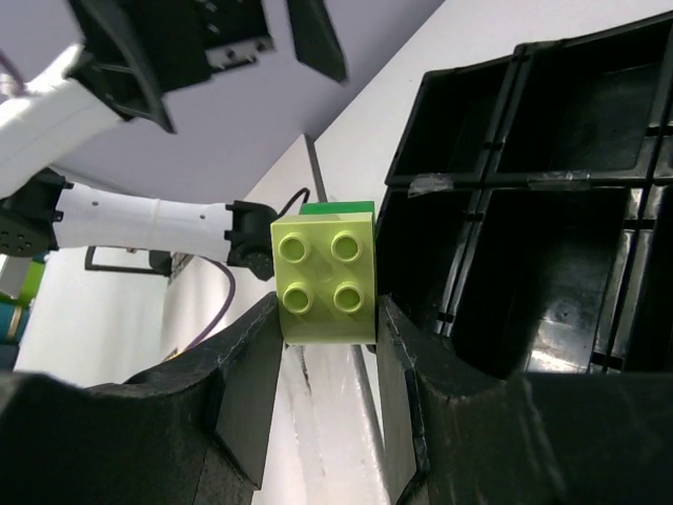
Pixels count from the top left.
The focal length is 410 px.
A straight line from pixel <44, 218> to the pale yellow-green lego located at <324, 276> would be 18 inches long.
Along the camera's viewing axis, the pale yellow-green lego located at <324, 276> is 5 inches out.
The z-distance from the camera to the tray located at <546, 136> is 15 inches.
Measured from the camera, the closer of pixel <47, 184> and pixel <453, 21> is pixel <47, 184>.
